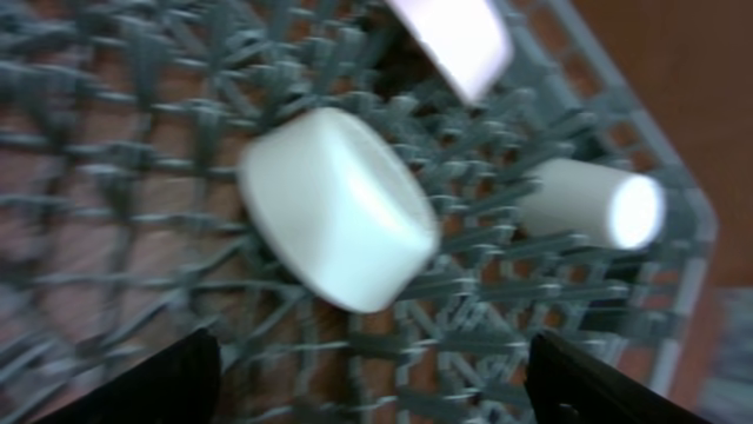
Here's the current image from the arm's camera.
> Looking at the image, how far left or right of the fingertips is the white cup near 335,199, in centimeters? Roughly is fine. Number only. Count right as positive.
-2
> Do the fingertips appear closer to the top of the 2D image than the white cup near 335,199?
No.
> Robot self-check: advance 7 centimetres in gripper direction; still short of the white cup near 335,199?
Yes.
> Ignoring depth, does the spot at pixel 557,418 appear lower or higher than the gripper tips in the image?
Lower.
